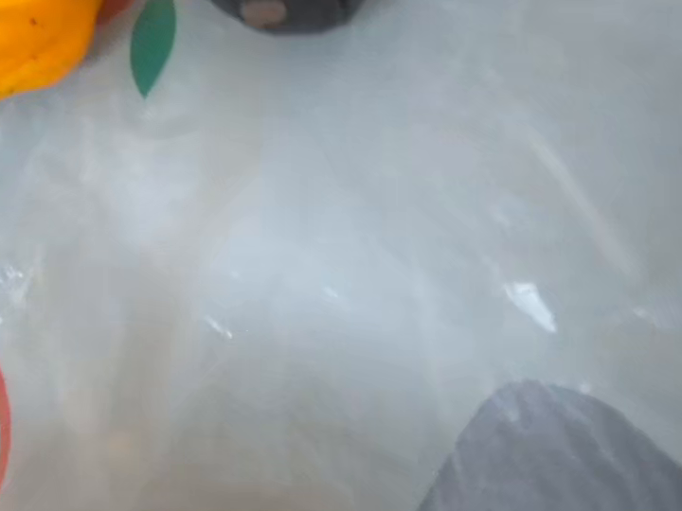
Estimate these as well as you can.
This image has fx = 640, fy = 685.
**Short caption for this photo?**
Objects on a shiny pale surface

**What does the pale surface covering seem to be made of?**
It looks like clear, shiny plastic.

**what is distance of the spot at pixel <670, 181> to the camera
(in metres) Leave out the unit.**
0.120

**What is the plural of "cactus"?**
Cacti or cactuses

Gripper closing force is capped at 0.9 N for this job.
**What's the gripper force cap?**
0.9 N

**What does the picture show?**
A blurry close view of a shiny pale surface with a green leaf shape, part of an orange-yellow object and a dark object at the top, and a grey rounded shape at the bottom right.

